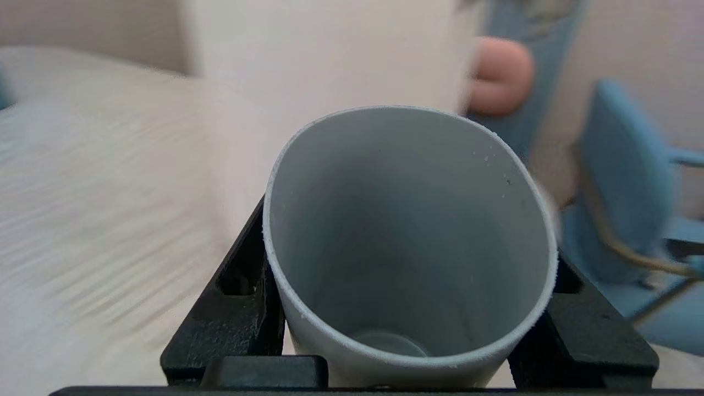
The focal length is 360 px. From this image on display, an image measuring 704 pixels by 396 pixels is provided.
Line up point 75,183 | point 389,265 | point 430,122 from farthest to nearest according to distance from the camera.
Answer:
point 75,183
point 389,265
point 430,122

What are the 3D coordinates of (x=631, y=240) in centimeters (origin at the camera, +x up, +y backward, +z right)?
(-7.9, -74.1, 57.4)

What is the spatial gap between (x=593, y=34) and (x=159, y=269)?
1.56 meters

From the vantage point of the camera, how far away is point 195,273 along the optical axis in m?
0.33

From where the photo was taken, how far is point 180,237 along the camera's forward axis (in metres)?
0.37

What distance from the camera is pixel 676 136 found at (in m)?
1.29

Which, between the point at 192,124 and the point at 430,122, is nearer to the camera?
the point at 430,122

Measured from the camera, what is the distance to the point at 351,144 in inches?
4.78

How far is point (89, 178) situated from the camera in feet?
1.47

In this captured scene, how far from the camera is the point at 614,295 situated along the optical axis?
2.878 feet

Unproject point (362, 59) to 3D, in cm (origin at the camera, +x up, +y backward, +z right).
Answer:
(8.3, -20.8, 0.5)

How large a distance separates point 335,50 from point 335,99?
28 mm

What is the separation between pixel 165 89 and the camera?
2.301ft

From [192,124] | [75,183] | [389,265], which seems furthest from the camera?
[192,124]

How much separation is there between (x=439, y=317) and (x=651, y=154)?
78.2 cm

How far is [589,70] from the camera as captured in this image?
1331 mm

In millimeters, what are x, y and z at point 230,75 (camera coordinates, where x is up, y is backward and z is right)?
(86, -242, -83)

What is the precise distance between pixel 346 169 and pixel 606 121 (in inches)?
38.38

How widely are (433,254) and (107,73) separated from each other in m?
0.88

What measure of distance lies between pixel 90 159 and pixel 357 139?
510 millimetres

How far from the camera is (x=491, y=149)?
0.350 ft

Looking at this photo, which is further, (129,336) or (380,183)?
(129,336)
